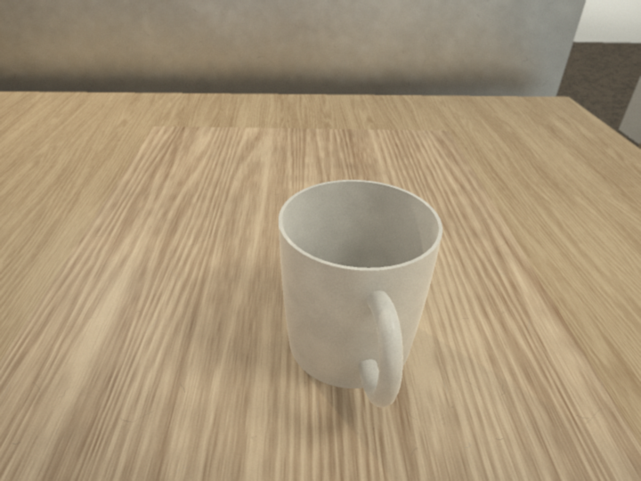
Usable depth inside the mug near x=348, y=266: 8.3 cm
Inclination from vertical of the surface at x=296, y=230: 2 deg
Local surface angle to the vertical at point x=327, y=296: 2 deg
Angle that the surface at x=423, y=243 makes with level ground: 88 deg
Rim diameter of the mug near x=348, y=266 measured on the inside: 7.8 cm
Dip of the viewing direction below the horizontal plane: 36 deg
